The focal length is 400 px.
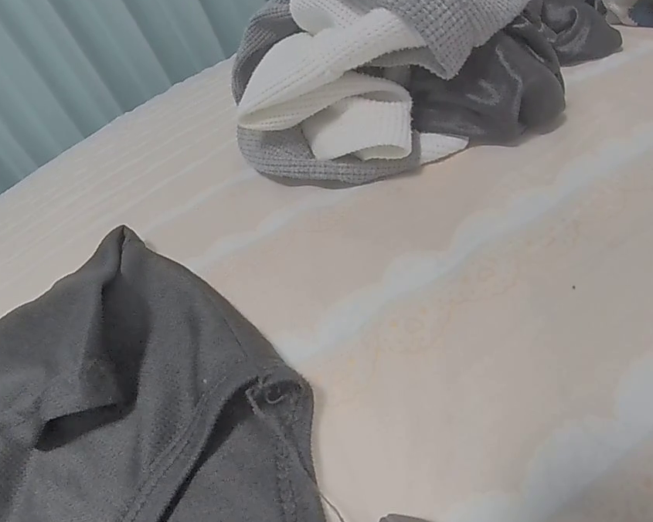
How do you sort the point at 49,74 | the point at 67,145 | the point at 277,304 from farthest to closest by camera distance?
the point at 67,145 → the point at 49,74 → the point at 277,304

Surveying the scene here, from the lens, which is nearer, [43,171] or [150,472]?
[150,472]

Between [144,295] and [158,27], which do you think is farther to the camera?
[158,27]

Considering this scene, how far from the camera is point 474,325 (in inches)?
4.63

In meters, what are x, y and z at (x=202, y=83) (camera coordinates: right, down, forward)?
(-0.223, -0.360, 0.756)

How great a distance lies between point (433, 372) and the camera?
108 millimetres

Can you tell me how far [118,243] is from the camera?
0.19m

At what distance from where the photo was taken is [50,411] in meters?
0.11

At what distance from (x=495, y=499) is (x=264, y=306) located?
0.321ft

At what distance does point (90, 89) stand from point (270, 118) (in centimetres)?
133.1

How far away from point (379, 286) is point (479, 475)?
0.07m

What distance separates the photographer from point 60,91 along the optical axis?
1136 mm

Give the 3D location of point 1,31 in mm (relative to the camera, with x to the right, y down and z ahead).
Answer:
(-972, -829, 960)

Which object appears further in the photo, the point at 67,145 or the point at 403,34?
the point at 67,145

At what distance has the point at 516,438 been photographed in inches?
3.46

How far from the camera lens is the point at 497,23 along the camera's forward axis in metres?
0.17

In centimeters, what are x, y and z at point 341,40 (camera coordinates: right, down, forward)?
(1.1, -9.5, 17.3)

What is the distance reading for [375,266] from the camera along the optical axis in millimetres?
150

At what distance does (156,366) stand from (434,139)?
0.531 feet

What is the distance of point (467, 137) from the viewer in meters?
0.20

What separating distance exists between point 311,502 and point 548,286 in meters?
0.09

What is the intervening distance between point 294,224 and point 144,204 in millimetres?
155

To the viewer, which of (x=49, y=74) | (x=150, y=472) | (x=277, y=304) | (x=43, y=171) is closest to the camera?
(x=150, y=472)
